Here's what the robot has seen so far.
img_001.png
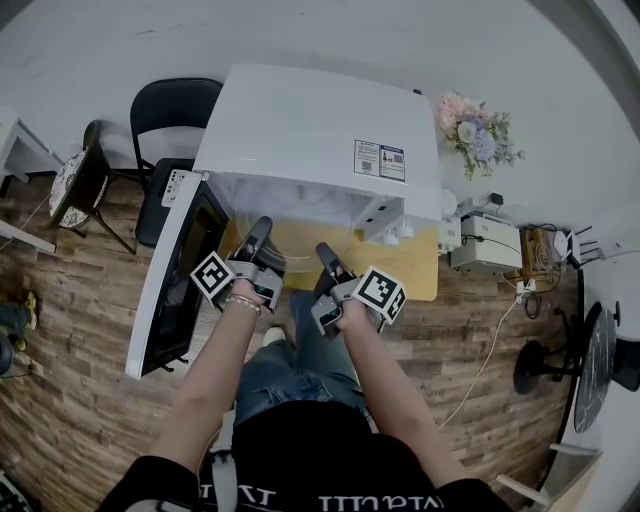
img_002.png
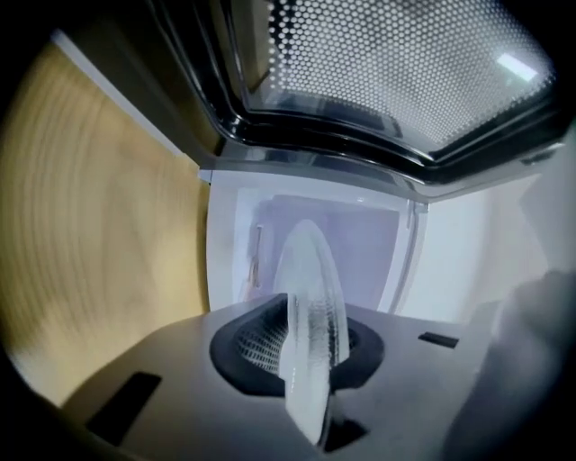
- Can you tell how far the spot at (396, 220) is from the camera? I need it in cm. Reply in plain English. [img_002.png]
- I'd say 13.3 centimetres.
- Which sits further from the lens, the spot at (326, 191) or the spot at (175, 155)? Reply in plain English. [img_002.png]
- The spot at (326, 191).
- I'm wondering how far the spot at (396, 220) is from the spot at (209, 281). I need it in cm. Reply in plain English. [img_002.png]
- About 22.1 centimetres.
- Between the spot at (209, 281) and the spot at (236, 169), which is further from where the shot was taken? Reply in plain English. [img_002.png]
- The spot at (209, 281).
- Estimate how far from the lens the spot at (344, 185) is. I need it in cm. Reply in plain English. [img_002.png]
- It's roughly 11.4 centimetres from the lens.
